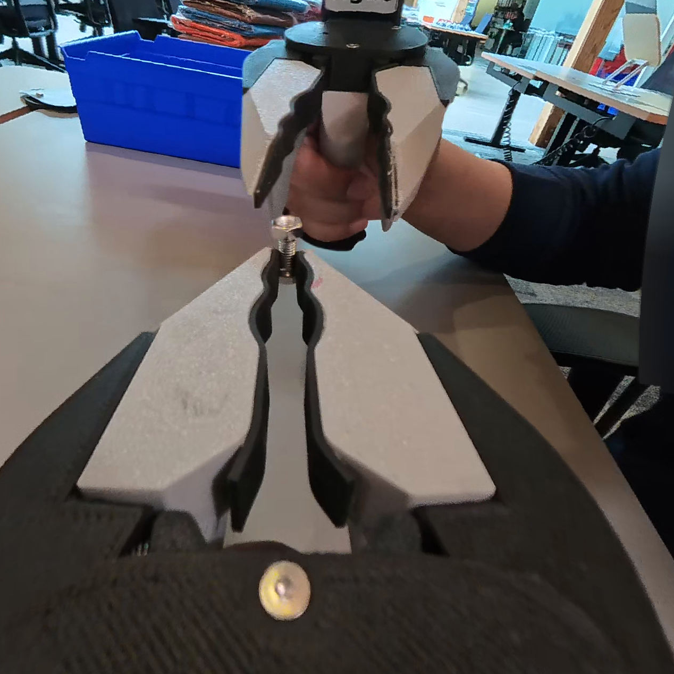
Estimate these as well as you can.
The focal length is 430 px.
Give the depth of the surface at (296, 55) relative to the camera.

Roughly 196 mm from the viewpoint.

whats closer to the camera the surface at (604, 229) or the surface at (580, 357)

The surface at (604, 229), I think.

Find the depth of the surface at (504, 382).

301 mm or so.

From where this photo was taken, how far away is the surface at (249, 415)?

Somewhere near 77 mm.

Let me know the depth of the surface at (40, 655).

That's 45 mm.

